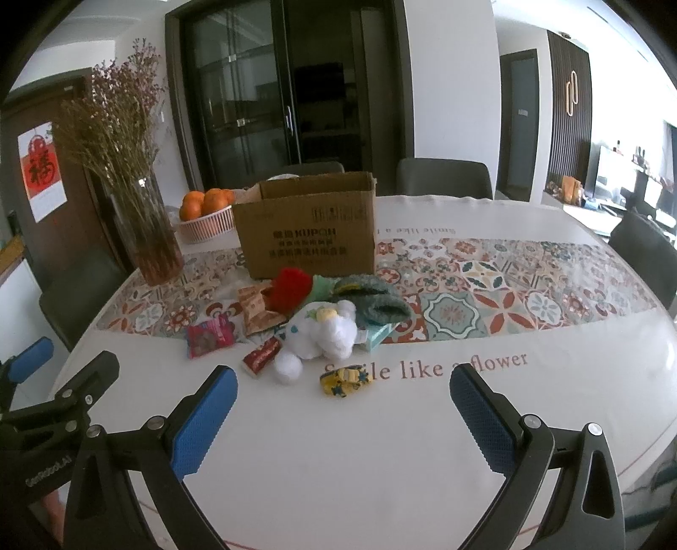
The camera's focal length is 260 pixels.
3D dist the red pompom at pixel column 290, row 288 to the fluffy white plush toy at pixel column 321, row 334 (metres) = 0.102
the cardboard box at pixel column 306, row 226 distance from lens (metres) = 0.403
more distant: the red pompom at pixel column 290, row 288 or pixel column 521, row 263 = pixel column 521, row 263
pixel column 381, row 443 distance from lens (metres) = 0.236
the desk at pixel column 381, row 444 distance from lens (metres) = 0.236
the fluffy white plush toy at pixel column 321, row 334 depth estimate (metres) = 0.289
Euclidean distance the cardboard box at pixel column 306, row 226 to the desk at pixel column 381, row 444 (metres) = 0.325
